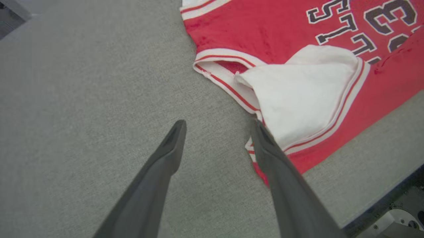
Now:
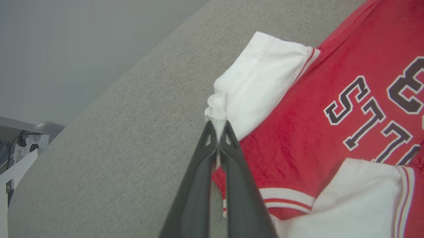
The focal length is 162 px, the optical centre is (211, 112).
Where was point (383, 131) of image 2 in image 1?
[353, 38]
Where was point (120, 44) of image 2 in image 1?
out of view
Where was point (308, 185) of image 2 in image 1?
[276, 59]
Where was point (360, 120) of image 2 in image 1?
[335, 26]
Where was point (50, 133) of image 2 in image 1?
hidden
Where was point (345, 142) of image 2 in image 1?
[317, 37]
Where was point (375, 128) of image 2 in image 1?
[346, 34]
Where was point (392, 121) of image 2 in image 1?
[362, 33]
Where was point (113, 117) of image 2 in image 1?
out of view
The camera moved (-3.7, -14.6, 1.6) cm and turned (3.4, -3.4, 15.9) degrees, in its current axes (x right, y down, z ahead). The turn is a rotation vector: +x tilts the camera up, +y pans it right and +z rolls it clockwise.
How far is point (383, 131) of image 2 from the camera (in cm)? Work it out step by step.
In image 1: (353, 38)
Lens distortion: too large to triangulate
Estimated depth ≈ 17.0 cm
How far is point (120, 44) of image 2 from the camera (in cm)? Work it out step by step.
In image 1: out of view, so can't triangulate
Estimated depth ≈ 45.3 cm
